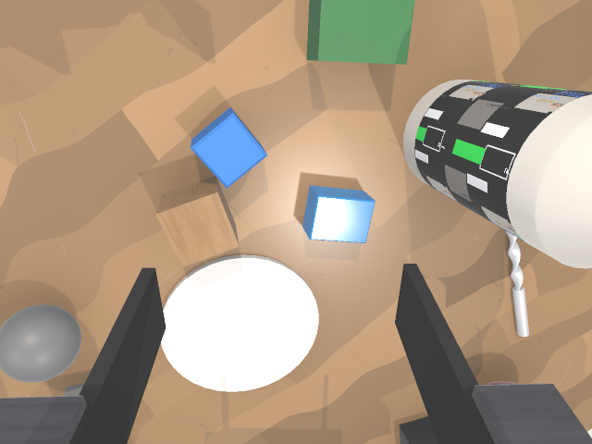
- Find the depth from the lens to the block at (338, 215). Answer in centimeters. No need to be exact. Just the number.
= 23
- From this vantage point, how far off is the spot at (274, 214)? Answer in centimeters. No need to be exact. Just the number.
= 25
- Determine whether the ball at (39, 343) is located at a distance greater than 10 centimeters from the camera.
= Yes
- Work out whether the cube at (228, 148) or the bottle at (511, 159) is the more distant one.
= cube
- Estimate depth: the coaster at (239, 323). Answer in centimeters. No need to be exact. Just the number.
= 26
